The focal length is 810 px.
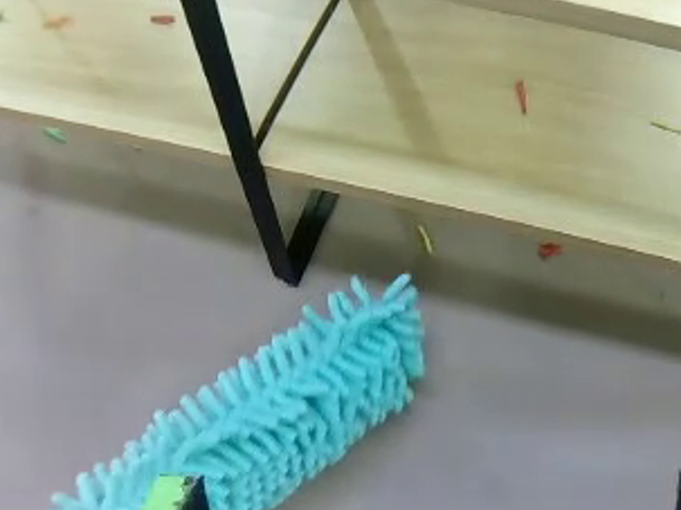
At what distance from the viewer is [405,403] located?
0.59m

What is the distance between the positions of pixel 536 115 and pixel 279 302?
26.2 centimetres

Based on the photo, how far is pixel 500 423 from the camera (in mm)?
594

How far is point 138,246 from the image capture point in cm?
71.4

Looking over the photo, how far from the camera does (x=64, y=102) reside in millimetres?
597

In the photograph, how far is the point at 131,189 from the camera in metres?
0.75

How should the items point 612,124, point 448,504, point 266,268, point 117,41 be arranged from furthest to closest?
point 266,268
point 117,41
point 448,504
point 612,124

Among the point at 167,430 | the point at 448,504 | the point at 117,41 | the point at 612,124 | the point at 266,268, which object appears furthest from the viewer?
the point at 266,268

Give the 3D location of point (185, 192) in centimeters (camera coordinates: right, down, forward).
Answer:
(-14.3, -5.8, 73.9)

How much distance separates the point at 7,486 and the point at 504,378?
0.41 meters

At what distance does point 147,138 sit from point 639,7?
356mm

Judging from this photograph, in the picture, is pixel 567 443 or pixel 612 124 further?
pixel 567 443

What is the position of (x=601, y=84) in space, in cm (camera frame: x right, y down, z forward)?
(18.2, -12.2, 54.5)

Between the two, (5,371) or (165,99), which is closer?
(165,99)

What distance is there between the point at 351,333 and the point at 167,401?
7.29 inches

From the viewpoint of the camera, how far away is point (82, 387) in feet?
2.13

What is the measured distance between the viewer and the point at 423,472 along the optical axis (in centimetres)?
58.1

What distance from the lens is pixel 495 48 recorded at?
0.57m

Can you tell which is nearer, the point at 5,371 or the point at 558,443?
the point at 558,443

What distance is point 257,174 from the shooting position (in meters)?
0.55

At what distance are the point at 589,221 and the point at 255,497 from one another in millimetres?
274

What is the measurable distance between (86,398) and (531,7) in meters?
0.47

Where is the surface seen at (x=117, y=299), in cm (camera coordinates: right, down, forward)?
(-19.3, 3.8, 68.8)
